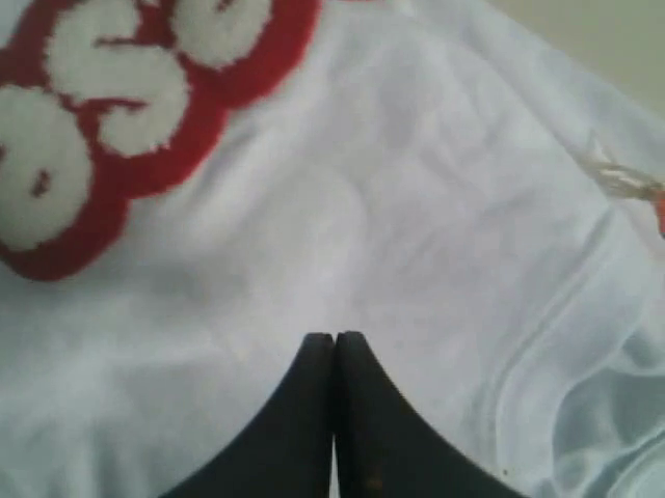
How far is the orange neck tag at (660,211) from where the picture was taken? Report lengths in millimeters. Tell me briefly.
180 mm from the camera.
How far into the scene is the logo at (126,115), counting from the camera? Report lengths in millimeters. Tell me briefly.
179 mm from the camera.
How far back from the lens is the surface at (362,35)? Report lengths in millimeters. Tell me briefly.
Roughly 181 mm from the viewpoint.
Estimate the camera's range to the surface at (330,20). Report lengths in millimeters. Tell me briefly.
About 181 mm from the camera.
